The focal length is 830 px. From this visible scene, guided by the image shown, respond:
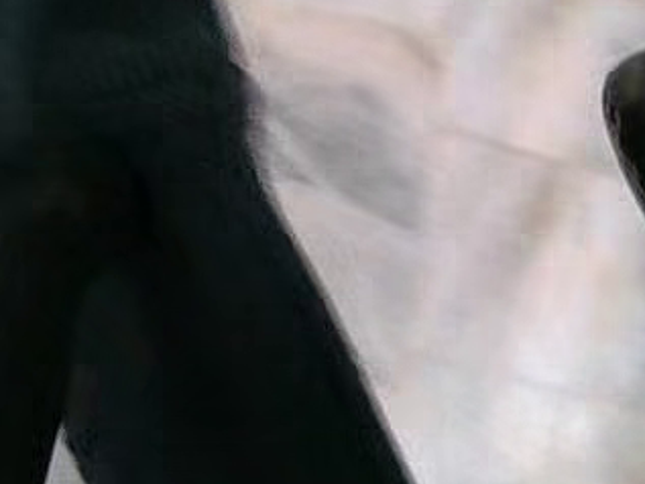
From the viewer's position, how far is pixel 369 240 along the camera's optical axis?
3.050ft

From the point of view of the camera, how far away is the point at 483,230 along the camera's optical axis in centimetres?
95.6

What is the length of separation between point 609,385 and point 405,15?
0.494m

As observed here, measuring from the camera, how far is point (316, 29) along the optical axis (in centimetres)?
97.0

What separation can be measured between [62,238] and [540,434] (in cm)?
90.5

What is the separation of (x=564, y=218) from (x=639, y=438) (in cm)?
25.8

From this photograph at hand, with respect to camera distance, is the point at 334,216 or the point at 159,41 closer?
the point at 159,41

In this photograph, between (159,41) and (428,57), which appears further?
(428,57)

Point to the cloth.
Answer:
(149, 324)

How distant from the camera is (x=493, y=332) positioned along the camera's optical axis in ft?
3.058

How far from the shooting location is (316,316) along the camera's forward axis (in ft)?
0.325

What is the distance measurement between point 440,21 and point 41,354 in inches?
38.96

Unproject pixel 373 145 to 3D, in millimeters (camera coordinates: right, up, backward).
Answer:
(60, 113, -954)

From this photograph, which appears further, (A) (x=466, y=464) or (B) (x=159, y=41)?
(A) (x=466, y=464)

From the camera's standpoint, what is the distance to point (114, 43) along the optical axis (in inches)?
3.75

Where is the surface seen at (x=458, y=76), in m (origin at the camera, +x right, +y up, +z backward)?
(0.166, 0.202, -0.992)

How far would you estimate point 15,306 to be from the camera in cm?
6.7

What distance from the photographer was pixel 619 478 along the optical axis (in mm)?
920
